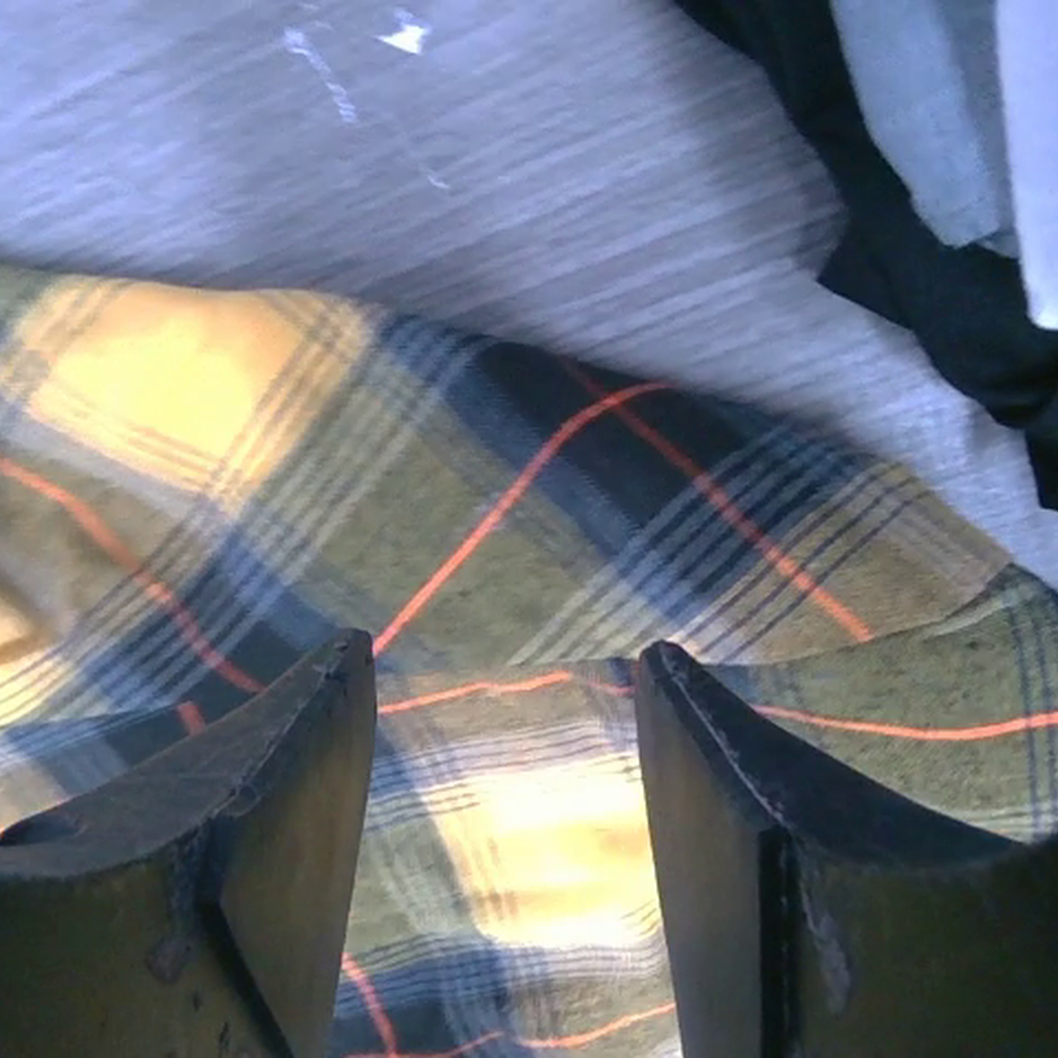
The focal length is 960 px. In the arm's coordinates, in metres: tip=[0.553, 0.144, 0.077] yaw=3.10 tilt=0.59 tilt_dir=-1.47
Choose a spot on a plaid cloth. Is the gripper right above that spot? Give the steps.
Plaid cloth: at (5, 497)
Going straight down, the gripper lands at: (523, 580)
Offset right in the image ≈ -0.110 m
Offset up in the image ≈ 0.011 m
Image right, in the arm's axes = (cos(yaw), sin(yaw)) = (cos(3.10), sin(3.10)) = (-0.999, 0.042)
Image up, in the arm's axes = (-sin(yaw), cos(yaw)) = (-0.042, -0.999)
Move = offset right × image right + offset up × image up = -0.110 × (-0.999, 0.042) + 0.011 × (-0.042, -0.999) = (0.109, -0.016) m
Target = tip + move = (0.553, 0.144) + (0.109, -0.016) = (0.662, 0.128) m
Length of the move = √(0.109² + (-0.016)²) = 0.110 m
Lined up (within 0.02 m)? 0.110 ≥ 0.02, so no
